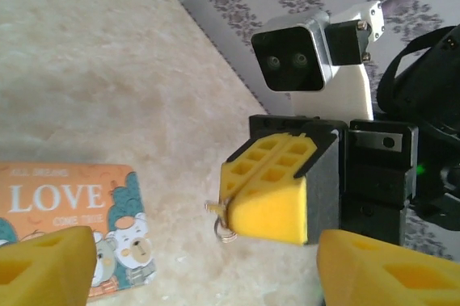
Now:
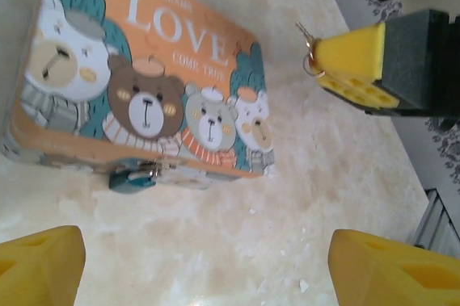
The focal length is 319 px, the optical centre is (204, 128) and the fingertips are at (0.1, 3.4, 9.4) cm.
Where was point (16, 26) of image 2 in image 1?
out of view
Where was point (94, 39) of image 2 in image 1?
out of view
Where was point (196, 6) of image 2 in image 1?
[70, 167]
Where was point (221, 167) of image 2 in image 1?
[105, 294]
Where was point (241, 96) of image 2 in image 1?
[119, 226]
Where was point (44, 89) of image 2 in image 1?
out of view
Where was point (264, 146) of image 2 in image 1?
[144, 261]
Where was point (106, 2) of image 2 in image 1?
out of view
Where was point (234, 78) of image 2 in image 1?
[112, 214]
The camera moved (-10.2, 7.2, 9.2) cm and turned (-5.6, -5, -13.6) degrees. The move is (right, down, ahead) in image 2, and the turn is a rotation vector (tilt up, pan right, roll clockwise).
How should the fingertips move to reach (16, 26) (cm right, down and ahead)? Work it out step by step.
Match in image 1: out of view, so can't triangulate
Estimated depth ≈ 22.4 cm
Right of the camera ≈ -13.3 cm
Down from the camera ≈ -7.3 cm
From the fingertips = (right, down, depth) − fingertips = (-13.3, -7.3, 22.4) − (0.1, 3.4, 9.4) = (-13.4, -10.7, 13.0) cm
Would the fingertips close on that exact spot? no
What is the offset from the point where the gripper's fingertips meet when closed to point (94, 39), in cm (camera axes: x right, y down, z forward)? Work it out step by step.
Match in image 1: out of view, so can't triangulate
Estimated depth ≈ 17.5 cm
Right of the camera = (x − centre x) × depth ÷ focal length = (94 − 204) × 17.5 ÷ 319 = -6.0 cm
Down from the camera = (y − centre y) × depth ÷ focal length = (39 − 128) × 17.5 ÷ 319 = -4.9 cm
From the fingertips = (right, down, depth) − fingertips = (-6.0, -4.9, 17.5) − (0.1, 3.4, 9.4) = (-6.1, -8.3, 8.1) cm
Would the fingertips close on that exact spot? no
